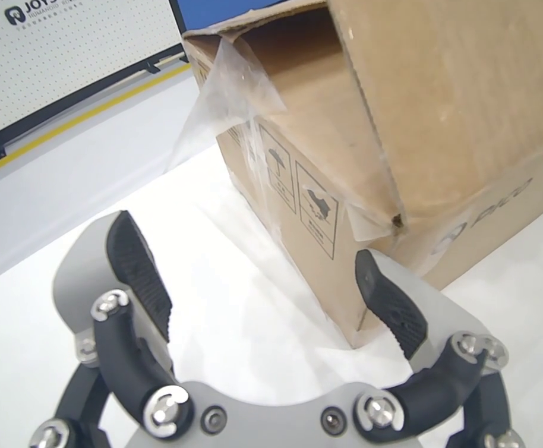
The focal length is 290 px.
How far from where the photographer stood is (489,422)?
0.219 ft

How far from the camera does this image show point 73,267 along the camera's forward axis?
87mm

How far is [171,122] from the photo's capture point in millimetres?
1656

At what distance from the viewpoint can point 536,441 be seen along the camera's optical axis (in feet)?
0.545

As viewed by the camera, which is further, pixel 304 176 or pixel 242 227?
pixel 242 227

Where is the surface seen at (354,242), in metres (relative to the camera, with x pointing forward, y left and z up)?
(0.131, -0.038, -0.008)

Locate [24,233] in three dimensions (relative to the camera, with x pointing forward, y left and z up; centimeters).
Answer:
(126.6, 113.4, -4.6)

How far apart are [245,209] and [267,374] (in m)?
0.167

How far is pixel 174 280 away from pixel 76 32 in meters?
2.133

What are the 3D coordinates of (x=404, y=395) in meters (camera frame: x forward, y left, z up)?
(0.063, -0.030, -0.039)

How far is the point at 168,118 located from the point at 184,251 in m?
1.633

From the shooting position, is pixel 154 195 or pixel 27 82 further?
pixel 27 82

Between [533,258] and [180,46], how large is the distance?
2.501m

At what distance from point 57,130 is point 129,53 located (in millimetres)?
708

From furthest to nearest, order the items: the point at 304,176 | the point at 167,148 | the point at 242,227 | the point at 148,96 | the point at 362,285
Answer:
the point at 148,96 → the point at 167,148 → the point at 242,227 → the point at 304,176 → the point at 362,285

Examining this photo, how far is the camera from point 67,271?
0.283ft

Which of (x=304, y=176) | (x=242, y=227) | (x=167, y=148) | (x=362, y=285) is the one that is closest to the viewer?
(x=362, y=285)

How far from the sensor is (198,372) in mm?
227

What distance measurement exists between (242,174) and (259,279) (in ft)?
0.330

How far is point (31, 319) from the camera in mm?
275

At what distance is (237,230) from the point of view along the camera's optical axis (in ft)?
0.996

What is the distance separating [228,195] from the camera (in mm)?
335
